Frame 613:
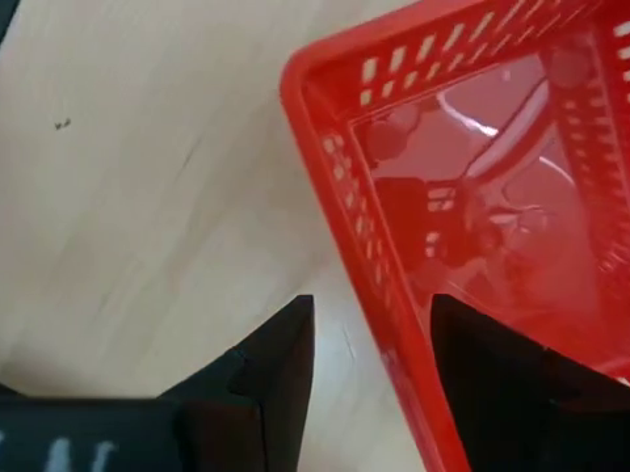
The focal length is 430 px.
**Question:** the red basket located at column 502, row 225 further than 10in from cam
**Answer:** No

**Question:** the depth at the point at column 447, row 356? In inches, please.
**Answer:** Roughly 3.6in

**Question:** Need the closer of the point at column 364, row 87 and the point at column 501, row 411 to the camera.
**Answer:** The point at column 501, row 411

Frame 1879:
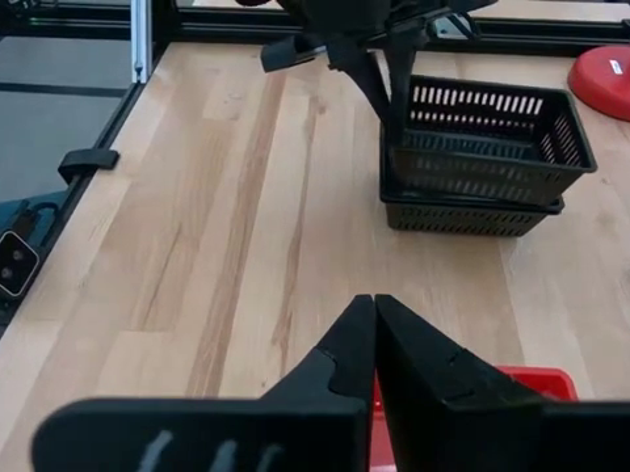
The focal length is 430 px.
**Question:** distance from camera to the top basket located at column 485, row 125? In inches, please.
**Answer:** Roughly 16.1in

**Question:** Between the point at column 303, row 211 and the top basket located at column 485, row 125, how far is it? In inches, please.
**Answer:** Roughly 7.7in

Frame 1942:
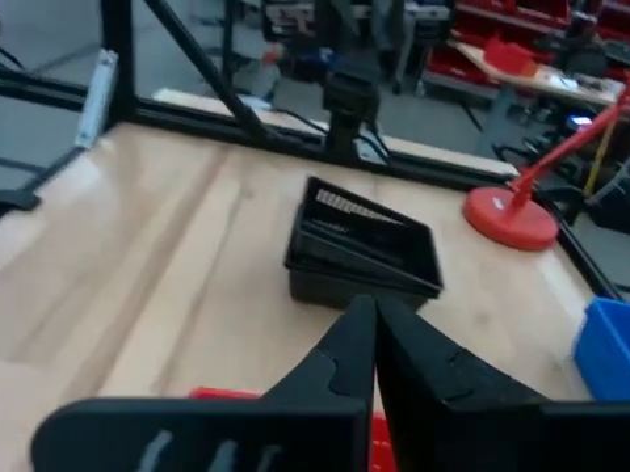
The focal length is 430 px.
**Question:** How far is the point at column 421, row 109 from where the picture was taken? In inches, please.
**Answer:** Roughly 144.8in

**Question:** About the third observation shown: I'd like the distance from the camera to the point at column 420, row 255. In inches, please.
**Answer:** Roughly 18.1in

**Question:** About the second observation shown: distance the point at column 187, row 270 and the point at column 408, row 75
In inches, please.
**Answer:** Roughly 9.8in

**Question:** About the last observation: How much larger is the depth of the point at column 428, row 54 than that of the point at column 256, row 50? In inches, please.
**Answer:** Roughly 40.6in

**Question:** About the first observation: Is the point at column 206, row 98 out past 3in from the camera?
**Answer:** Yes

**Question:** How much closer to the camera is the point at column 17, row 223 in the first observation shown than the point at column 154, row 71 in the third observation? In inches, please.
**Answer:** 106.7in

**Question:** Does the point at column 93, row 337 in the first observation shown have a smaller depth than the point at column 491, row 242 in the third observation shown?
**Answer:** Yes

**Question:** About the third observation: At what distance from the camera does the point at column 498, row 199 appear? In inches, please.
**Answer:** Roughly 26.3in

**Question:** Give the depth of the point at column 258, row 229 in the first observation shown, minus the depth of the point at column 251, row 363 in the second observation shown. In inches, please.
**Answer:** -6.9in

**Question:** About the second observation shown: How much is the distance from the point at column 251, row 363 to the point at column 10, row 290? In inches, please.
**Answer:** Roughly 8.1in

